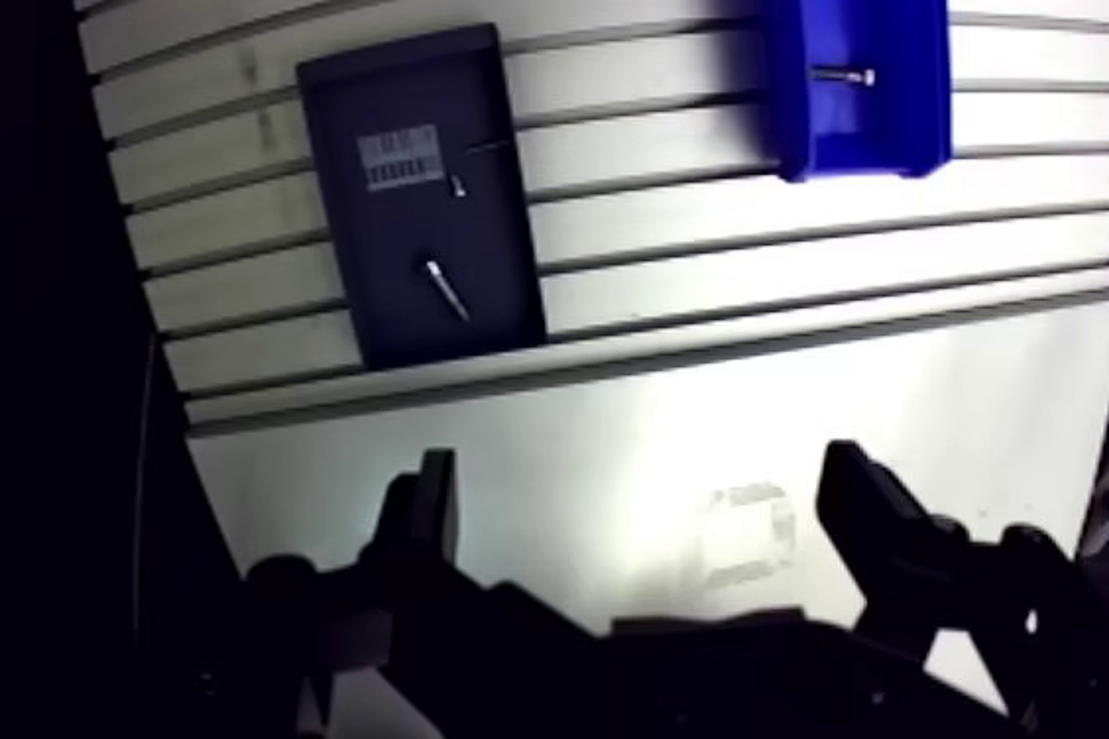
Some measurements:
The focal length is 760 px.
A puck slides from the blue bin seen at 803,122 horizontally toward the right border of the image. Will it go over the image's central vertical line? -> no
In a horizontally flipped print of this photo, which half, right or left, should you tell a friend to check for the dark rectangular tray seen at 362,276? -> right
